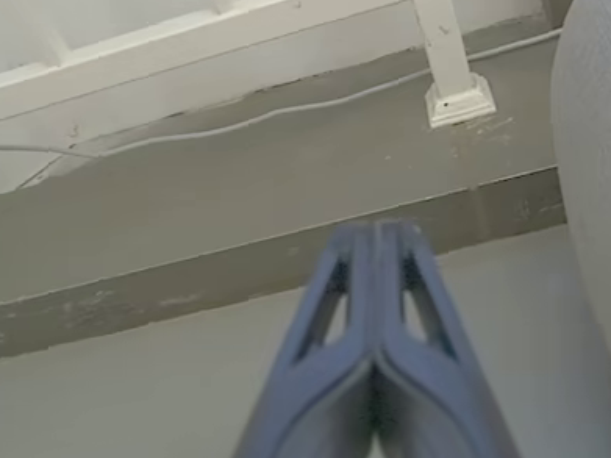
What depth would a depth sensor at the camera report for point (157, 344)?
about 0.811 m

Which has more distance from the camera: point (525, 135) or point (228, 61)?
point (228, 61)

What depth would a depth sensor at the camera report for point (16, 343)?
about 0.865 m

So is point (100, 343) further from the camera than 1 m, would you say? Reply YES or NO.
NO

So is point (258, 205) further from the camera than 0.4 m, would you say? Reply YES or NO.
YES

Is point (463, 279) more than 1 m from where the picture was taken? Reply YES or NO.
NO

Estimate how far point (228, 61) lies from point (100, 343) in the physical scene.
about 0.416 m

